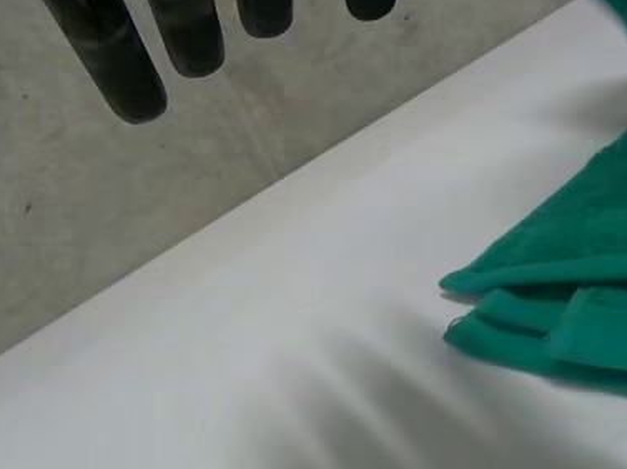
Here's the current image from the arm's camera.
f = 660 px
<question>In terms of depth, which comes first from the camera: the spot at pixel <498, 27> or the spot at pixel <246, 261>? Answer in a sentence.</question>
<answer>Comparing how far the spot at pixel <498, 27> and the spot at pixel <246, 261> are from the camera, the nearer is the spot at pixel <246, 261>.</answer>
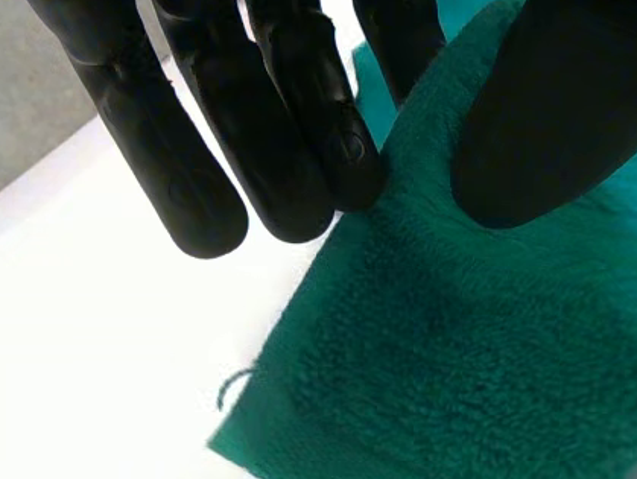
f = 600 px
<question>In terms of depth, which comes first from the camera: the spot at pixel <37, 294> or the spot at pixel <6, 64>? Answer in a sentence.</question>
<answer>Comparing how far the spot at pixel <37, 294> and the spot at pixel <6, 64> are from the camera, the nearer is the spot at pixel <37, 294>.</answer>
